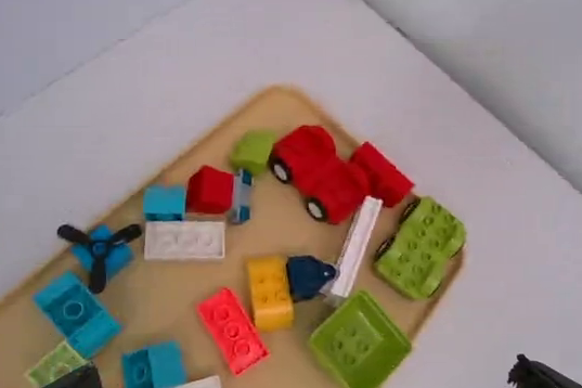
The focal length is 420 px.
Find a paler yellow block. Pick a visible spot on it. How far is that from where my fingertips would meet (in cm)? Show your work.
Where the fingertips would meet: pixel (310, 387), depth ≈ 9.5 cm
Paler yellow block: pixel (271, 300), depth ≈ 34.8 cm
Ahead = object depth - fingertip depth = 34.8 - 9.5 = 25.3 cm
Right of the fingertips ≈ -3.1 cm
Down from the fingertips ≈ 2.0 cm
Straight-line distance = √(ahead² + right² + down²) = √(25.3² + (-3.1)² + 2.0²) = 25.6 cm
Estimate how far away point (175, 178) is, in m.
0.382
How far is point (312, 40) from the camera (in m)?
0.479
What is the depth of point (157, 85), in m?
0.411
